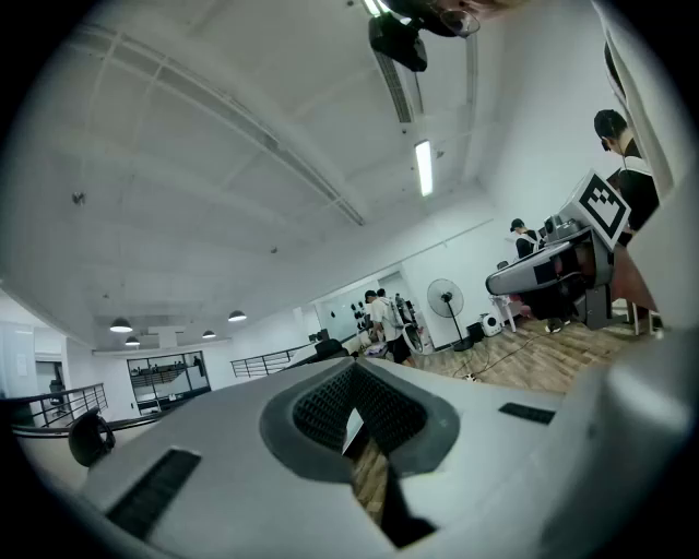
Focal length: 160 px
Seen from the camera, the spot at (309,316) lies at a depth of 6.10 metres.
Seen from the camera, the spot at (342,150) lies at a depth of 2.03 metres.
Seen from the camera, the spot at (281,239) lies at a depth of 3.74 metres.
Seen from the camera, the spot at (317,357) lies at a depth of 1.63 metres.
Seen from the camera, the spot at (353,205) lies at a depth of 3.18 metres.
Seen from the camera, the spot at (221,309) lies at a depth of 5.32 metres.
